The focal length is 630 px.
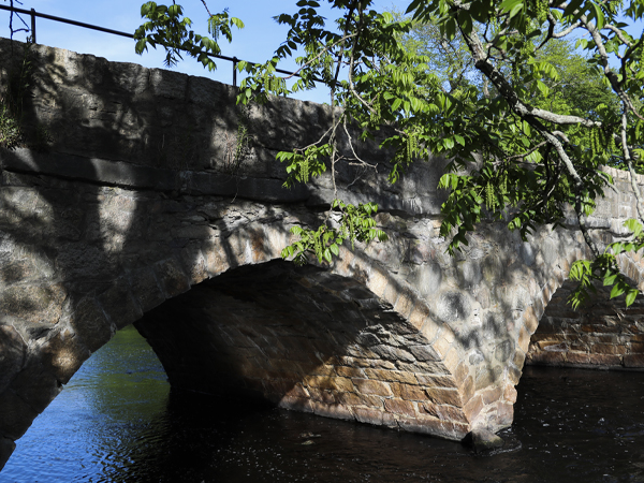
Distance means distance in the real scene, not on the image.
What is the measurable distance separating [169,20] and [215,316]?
3284mm

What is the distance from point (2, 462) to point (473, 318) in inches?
151

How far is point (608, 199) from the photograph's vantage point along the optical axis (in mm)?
7288

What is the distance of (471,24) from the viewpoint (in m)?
2.21

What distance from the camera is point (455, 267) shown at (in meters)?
5.38

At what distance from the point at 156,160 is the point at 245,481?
2723 millimetres

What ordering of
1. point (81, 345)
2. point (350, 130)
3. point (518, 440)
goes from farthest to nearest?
point (518, 440) > point (350, 130) > point (81, 345)

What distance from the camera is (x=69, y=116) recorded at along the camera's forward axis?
3.24m

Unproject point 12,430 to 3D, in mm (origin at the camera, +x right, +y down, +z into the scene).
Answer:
(-1456, 891, 2911)

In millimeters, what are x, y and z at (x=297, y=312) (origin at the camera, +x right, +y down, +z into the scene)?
(-216, 632, 5626)

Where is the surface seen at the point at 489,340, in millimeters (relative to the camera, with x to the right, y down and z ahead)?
(1460, 866, 5630)

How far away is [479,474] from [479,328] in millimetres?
1198

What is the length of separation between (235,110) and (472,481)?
3.24 metres

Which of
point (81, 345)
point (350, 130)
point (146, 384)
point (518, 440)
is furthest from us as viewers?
point (146, 384)

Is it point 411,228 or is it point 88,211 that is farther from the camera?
point 411,228

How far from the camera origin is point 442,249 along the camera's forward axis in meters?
5.28

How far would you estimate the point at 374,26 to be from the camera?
373 centimetres

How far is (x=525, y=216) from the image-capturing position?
11.6ft

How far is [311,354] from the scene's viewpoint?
20.6 feet

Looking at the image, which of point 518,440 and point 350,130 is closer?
point 350,130

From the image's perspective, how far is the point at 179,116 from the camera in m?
3.65

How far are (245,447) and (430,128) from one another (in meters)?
3.74

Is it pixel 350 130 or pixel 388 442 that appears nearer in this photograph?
pixel 350 130
